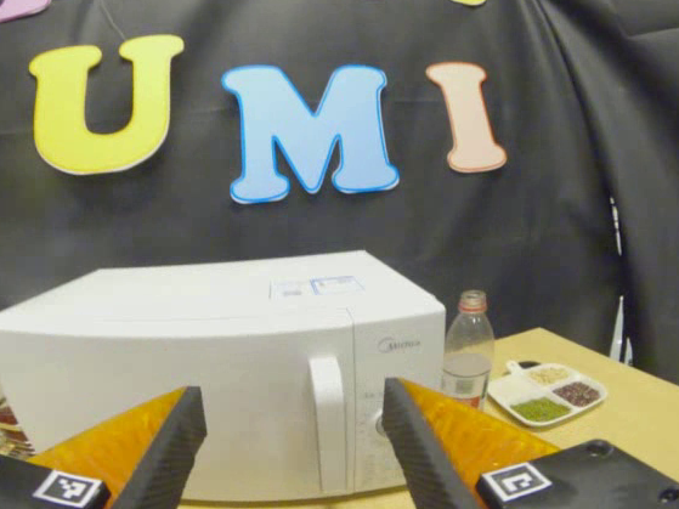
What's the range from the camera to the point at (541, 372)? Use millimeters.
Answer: about 565 millimeters
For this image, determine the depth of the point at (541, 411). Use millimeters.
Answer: about 464 millimeters
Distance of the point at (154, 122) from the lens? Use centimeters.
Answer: about 65 centimeters
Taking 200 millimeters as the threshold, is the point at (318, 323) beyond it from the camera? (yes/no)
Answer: yes
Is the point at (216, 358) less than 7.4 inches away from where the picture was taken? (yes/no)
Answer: no
